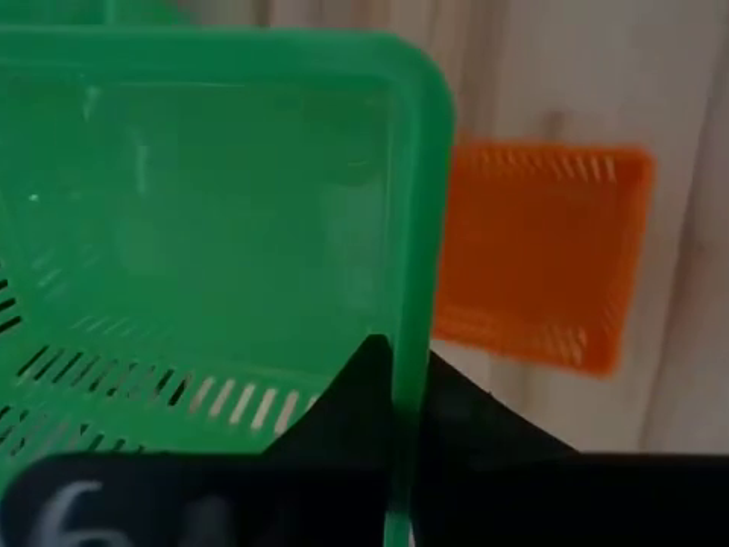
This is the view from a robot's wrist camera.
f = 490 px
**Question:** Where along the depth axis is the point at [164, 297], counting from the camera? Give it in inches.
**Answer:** approx. 8.1 inches

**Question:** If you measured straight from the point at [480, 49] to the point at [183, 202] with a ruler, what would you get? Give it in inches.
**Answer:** approx. 8.4 inches

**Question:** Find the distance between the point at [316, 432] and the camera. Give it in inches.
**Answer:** approx. 2.5 inches

